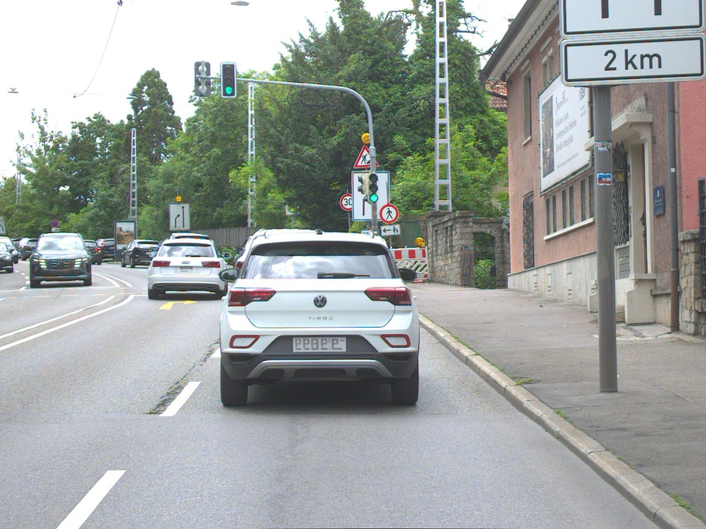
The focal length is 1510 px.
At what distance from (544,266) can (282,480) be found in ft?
86.1

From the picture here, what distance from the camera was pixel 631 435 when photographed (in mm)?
10646

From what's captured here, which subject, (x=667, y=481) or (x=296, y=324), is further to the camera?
(x=296, y=324)

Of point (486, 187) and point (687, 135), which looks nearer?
point (687, 135)

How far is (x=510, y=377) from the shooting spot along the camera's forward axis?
1523 cm

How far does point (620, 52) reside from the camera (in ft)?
42.3

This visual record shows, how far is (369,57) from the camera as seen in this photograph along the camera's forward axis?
180 ft

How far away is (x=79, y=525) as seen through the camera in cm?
797

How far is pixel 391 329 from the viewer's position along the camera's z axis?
12468mm

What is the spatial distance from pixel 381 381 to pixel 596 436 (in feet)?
7.54

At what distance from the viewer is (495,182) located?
5064cm

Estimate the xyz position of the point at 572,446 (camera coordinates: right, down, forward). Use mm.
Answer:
(1569, 1291, 10766)

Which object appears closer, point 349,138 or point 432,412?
point 432,412

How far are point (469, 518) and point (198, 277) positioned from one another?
2739 cm

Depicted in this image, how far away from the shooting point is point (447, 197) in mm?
49835

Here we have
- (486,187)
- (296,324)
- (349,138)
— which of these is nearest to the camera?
(296,324)

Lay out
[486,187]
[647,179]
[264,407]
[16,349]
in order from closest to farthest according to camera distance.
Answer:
1. [264,407]
2. [16,349]
3. [647,179]
4. [486,187]

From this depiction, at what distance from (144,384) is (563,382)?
4.29 metres

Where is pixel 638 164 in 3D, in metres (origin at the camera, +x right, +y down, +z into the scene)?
(4.48, -1.56, 23.59)

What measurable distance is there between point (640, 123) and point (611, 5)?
363 inches

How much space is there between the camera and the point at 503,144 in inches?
2239

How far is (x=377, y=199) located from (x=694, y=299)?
96.8ft

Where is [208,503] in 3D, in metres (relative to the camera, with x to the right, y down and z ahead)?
(-0.83, 1.36, 8.69)
